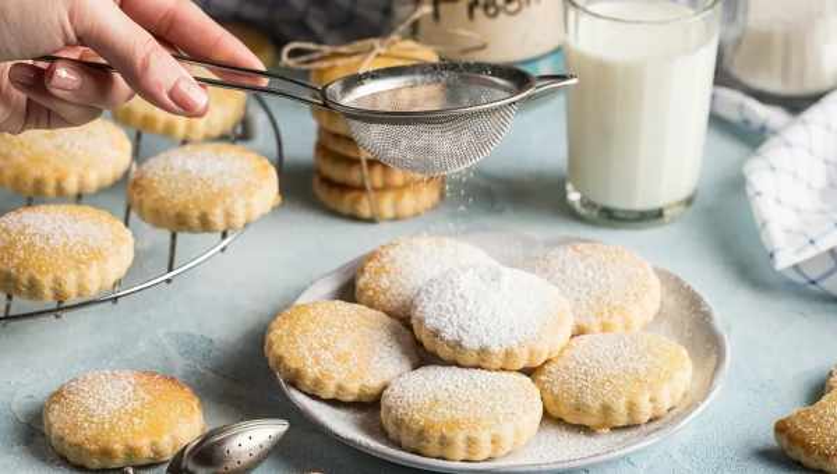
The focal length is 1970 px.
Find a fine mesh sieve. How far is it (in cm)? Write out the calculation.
Position in the image: (412, 106)
Opposite edges: (43, 60), (575, 81)
Apparent span = √((575 − 43)² + (81 − 60)²) = 532 px
True span ≈ 18.5 cm
Distance from the camera = focal length × true span / apparent span = 1970 × 18.5 / 532 = 68.5 cm
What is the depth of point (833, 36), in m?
0.840
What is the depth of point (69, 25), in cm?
63.2
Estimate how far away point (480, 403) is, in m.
0.638
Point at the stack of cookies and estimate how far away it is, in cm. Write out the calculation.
Position in the image: (357, 166)
Opposite edges: (359, 56), (373, 219)
Apparent span = √((373 − 359)² + (219 − 56)²) = 164 px
True span ≈ 6.6 cm
Distance from the camera = focal length × true span / apparent span = 1970 × 6.6 / 164 = 79.3 cm
